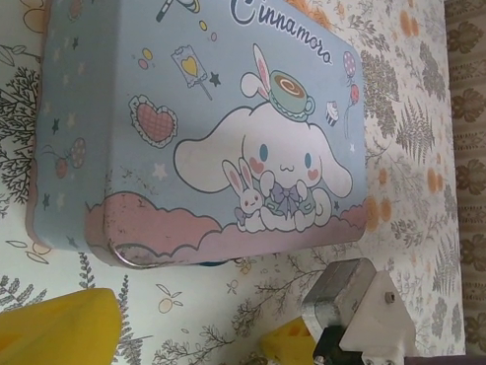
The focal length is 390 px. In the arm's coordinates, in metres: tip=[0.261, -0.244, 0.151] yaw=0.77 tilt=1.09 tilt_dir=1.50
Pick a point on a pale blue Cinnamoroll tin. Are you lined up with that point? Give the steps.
Pale blue Cinnamoroll tin: at (199, 103)
Spot straight below the gripper: (61, 274)
Offset right in the picture ≈ 0.014 m
Offset up in the picture ≈ 0.067 m
Picture right, in the arm's axes = (cos(yaw), sin(yaw)) = (cos(0.77), sin(0.77)) = (0.718, 0.696)
Picture up, in the arm's axes = (-sin(yaw), cos(yaw)) = (-0.696, 0.718)
Move = offset right × picture right + offset up × picture up = 0.014 × (0.718, 0.696) + 0.067 × (-0.696, 0.718) = (-0.037, 0.058) m
Goal = tip + move = (0.261, -0.244) + (-0.037, 0.058) = (0.224, -0.186) m
Distance to move = √((-0.037)² + 0.058²) = 0.069 m
Lined up (within 0.02 m)? 0.069 ≥ 0.02, so no
